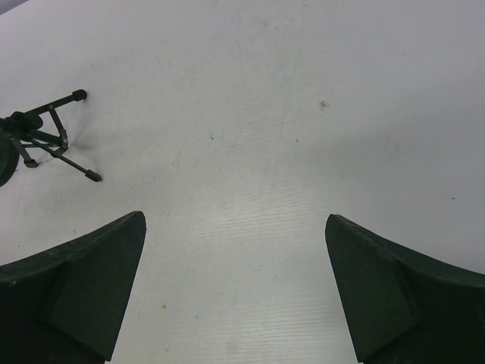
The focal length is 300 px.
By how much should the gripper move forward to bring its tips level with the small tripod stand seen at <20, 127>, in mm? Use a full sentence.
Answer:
The approach depth from the fingertips to the small tripod stand seen at <20, 127> is about 222 millimetres.
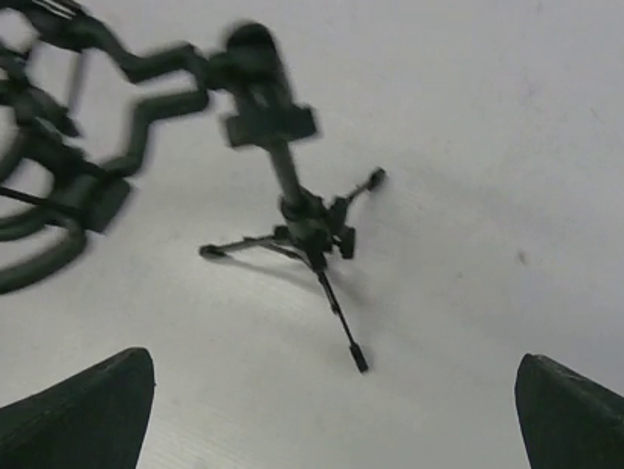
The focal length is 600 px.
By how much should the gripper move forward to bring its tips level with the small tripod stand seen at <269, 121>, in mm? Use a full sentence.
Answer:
The approach depth from the fingertips to the small tripod stand seen at <269, 121> is about 68 millimetres.
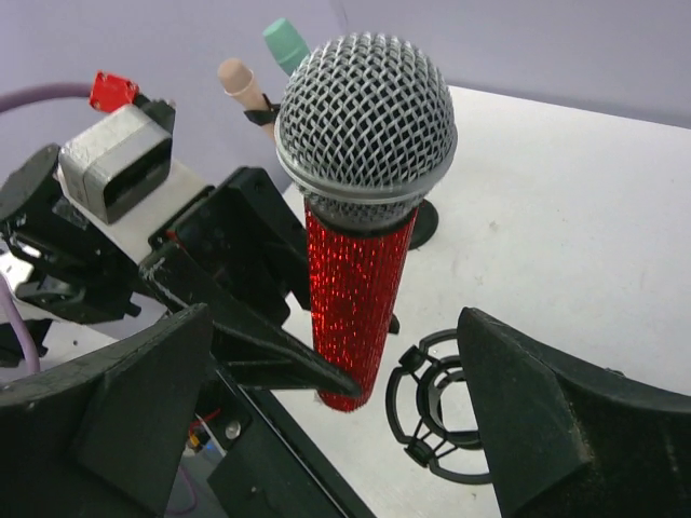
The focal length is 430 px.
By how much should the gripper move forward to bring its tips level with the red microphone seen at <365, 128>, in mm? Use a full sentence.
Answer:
The approach depth from the fingertips to the red microphone seen at <365, 128> is about 7 millimetres.
